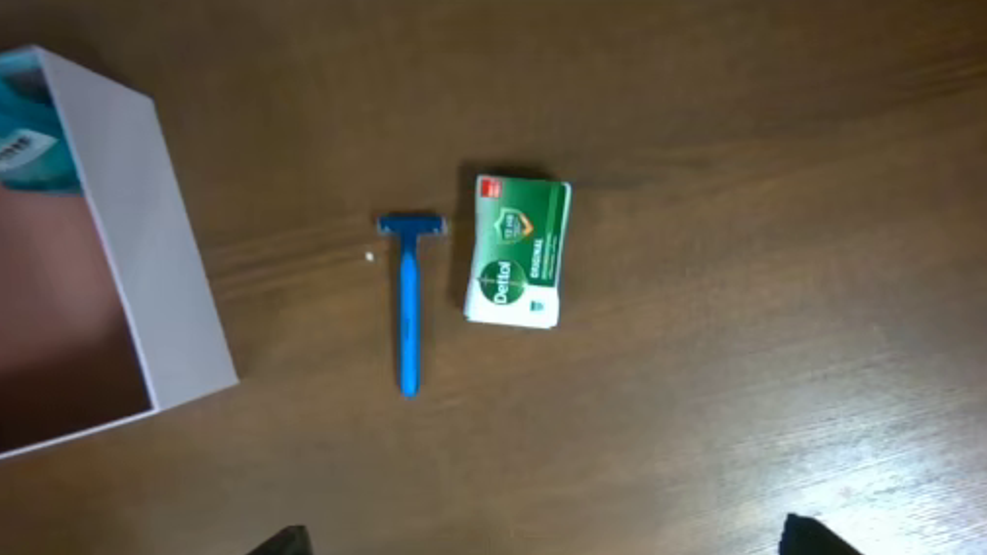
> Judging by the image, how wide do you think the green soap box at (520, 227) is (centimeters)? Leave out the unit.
5.1
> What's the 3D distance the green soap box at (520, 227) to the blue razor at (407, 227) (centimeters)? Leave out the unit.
7.4
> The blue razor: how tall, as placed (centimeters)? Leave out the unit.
1.7
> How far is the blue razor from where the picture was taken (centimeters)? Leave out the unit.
39.6
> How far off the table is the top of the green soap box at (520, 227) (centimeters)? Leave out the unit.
3.0
